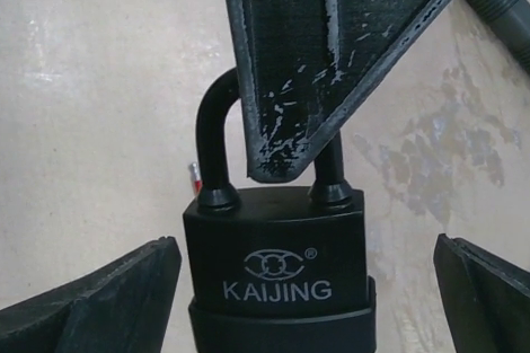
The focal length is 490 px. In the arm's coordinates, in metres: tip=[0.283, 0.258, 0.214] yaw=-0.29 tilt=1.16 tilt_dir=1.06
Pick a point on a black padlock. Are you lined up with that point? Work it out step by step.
Black padlock: at (283, 284)
Spot straight below the gripper: (306, 250)
Error right in the image: about -0.009 m
Error up in the image: about -0.010 m
Image right, in the arm's axes = (cos(yaw), sin(yaw)) = (cos(-0.29), sin(-0.29)) = (0.958, -0.286)
Image up, in the arm's axes = (-sin(yaw), cos(yaw)) = (0.286, 0.958)
Move = error right * image right + error up * image up = -0.009 * (0.958, -0.286) + (-0.010) * (0.286, 0.958) = (-0.011, -0.007) m
Goal = tip + move = (0.283, 0.258) + (-0.011, -0.007) = (0.272, 0.251) m
Distance to move = sqrt((-0.011)^2 + (-0.007)^2) = 0.013 m
Lined up (within 0.02 m)? 0.013 < 0.02, so yes
